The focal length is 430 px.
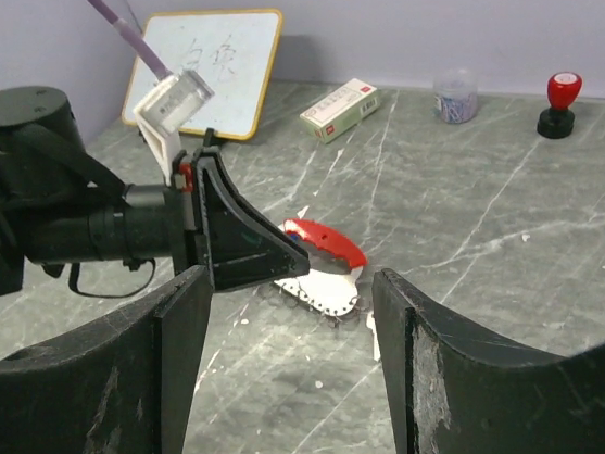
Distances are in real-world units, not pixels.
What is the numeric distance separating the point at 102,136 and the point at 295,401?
663 mm

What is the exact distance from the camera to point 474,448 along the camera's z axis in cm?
6.4

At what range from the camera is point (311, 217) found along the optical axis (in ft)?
1.796

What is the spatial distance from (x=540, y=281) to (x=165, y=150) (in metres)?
0.367

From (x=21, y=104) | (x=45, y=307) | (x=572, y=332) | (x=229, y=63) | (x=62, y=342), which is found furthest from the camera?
(x=229, y=63)

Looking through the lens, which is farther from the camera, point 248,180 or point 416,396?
point 248,180

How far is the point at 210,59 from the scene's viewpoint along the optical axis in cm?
70.8

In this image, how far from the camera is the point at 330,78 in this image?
770 millimetres

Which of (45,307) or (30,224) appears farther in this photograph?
(45,307)

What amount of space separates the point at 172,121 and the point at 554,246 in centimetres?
39.2

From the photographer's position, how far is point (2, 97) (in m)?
0.267

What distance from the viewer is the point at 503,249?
450mm

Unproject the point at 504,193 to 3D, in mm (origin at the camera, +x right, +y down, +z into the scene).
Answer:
(238, -39, 497)

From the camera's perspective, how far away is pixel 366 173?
0.577 m

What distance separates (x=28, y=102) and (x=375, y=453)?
1.189 feet

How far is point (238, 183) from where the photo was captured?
2.065 ft

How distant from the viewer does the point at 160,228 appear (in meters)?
0.296

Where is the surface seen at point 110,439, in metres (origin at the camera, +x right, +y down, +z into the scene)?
(-0.034, 0.038, 0.076)

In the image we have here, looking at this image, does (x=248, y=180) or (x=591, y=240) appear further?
(x=248, y=180)

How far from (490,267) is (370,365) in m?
0.161

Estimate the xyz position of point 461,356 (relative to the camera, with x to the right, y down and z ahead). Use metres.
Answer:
(0.025, 0.021, 0.068)

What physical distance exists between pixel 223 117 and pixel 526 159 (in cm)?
44.3

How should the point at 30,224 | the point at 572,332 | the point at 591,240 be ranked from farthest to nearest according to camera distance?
the point at 591,240
the point at 572,332
the point at 30,224
